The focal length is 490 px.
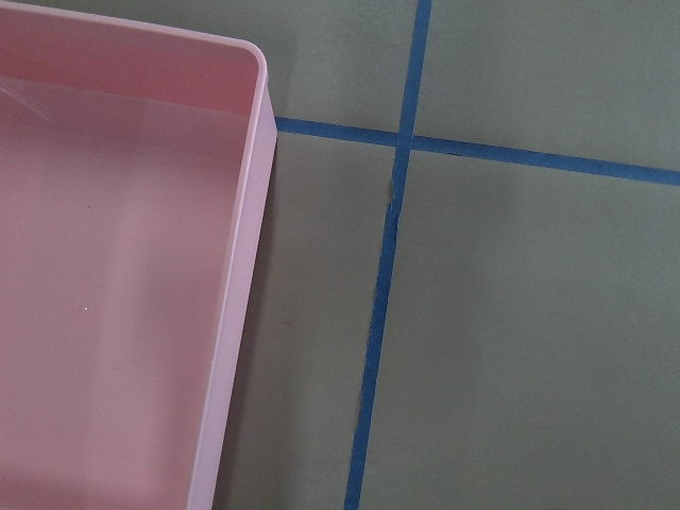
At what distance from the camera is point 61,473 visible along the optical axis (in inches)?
13.68

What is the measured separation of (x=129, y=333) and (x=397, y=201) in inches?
8.38

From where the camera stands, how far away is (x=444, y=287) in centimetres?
34.8

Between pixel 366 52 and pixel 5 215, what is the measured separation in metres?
0.284

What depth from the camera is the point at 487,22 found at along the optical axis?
35.1 cm

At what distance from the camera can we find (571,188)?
347 millimetres

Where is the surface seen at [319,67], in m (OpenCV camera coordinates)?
(-0.016, -0.134, 0.353)

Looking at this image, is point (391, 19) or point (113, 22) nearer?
point (113, 22)

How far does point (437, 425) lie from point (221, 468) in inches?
6.12

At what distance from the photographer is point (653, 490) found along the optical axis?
34.1 centimetres

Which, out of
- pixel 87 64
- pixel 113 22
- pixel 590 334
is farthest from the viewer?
pixel 590 334

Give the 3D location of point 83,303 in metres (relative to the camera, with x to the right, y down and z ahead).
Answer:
(-0.184, 0.036, 0.350)

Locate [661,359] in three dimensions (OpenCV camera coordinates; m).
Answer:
(0.224, 0.075, 0.343)

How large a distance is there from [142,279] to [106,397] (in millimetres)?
87

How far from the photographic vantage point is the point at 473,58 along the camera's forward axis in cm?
35.1

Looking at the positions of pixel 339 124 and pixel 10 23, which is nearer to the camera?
pixel 10 23

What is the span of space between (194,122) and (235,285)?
0.465 feet

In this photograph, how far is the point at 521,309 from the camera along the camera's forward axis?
1.136 feet

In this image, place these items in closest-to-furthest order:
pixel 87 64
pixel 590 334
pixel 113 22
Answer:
pixel 113 22
pixel 87 64
pixel 590 334

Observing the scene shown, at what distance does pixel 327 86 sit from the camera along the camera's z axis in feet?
1.156

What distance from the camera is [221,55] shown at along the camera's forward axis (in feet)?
0.871

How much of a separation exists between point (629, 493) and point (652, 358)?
96mm

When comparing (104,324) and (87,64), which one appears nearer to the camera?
(87,64)
